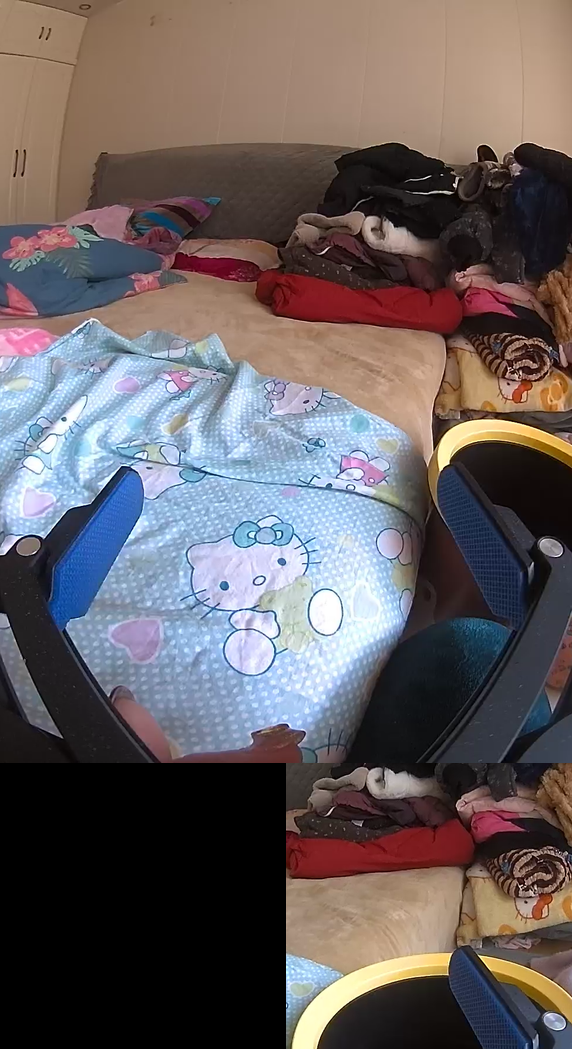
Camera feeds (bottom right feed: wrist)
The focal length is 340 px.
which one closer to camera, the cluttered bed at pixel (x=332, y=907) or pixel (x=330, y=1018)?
pixel (x=330, y=1018)
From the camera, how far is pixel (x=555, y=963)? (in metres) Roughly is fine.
0.74
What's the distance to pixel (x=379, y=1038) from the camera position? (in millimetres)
388
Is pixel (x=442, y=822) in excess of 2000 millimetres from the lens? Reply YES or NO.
NO
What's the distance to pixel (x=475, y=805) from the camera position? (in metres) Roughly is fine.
0.87
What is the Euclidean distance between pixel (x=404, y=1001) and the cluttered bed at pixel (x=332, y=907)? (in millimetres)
320
